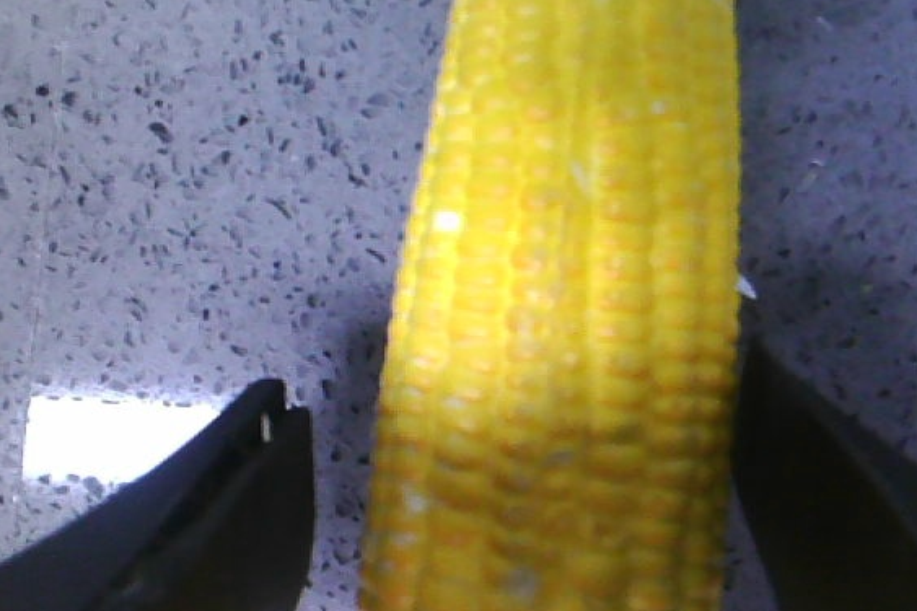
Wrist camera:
* **the bright yellow corn cob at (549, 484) depth (from camera):** 10cm
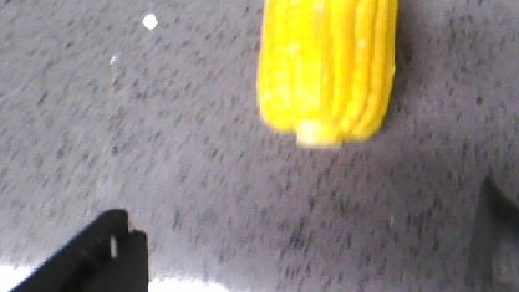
* **the yellow corn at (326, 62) depth (from camera):** 22cm
